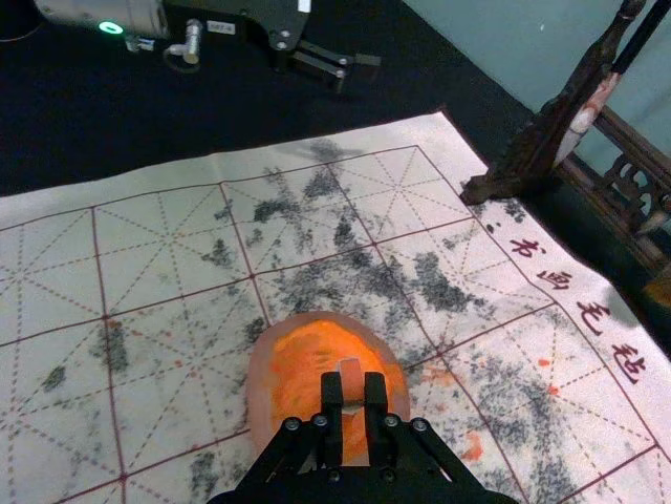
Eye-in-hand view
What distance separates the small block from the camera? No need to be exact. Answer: 16 cm
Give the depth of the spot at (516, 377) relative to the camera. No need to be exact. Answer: 26 cm
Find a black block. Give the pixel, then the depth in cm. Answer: The camera can't see the black block from here.
